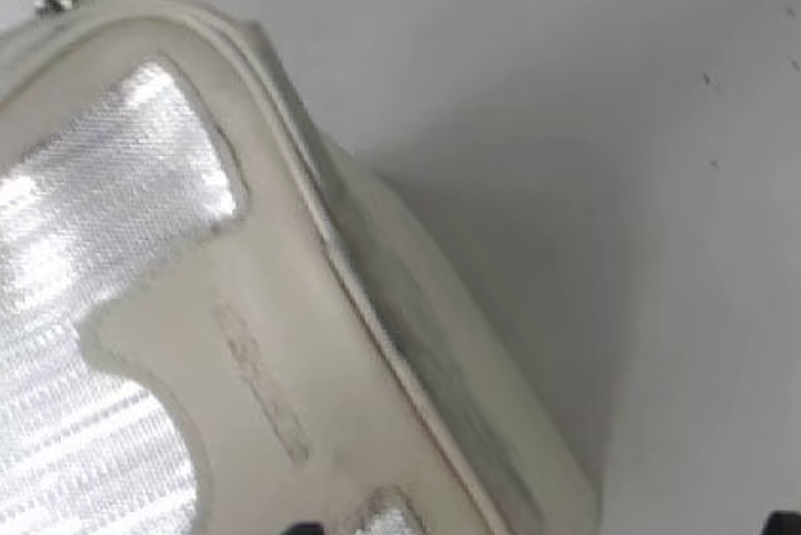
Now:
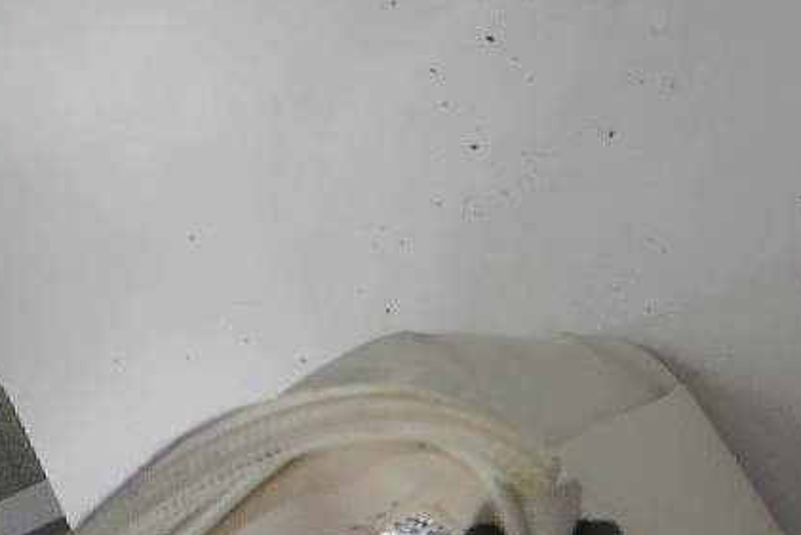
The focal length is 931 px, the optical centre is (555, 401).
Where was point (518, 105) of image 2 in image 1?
[256, 7]
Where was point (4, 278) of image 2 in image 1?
out of view
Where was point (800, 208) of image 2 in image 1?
[445, 56]
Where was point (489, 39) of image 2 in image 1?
out of view
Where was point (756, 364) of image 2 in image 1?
[428, 158]
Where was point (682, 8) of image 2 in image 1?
out of view
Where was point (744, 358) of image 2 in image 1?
[420, 155]
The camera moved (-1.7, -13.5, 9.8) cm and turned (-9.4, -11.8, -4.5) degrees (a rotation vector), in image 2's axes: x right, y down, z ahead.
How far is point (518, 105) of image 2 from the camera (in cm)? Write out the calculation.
In image 1: (256, 7)
Lens distortion: small
Corrected for the turn = (256, 7) rotated by (9.4, 11.8, 4.5) degrees = (479, -183)
Shift in y = -183 - 105 = -288 px
Pixels from centre = -183 - 401 = -584 px
Depth = (focal length · move down - pixels from centre · move ahead) / shift = (931 · (-13.5) - (-584) · 9.8) / (-288) = (-12568.5 - (-5723.2)) / (-288) = -6845.3 / (-288) = 23.8 cm
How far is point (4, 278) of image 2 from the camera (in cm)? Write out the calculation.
In image 1: out of view, so can't triangulate
Depth by eye ≈ 31.6 cm
